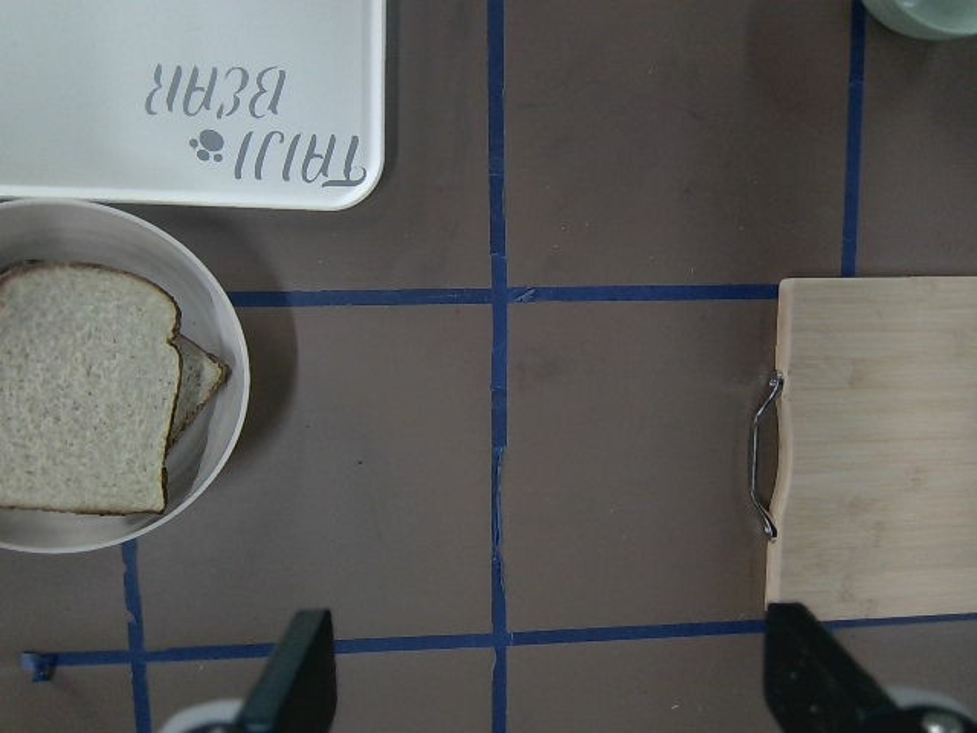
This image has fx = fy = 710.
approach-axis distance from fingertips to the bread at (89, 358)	25 centimeters
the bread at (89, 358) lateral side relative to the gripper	left
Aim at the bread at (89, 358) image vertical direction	up
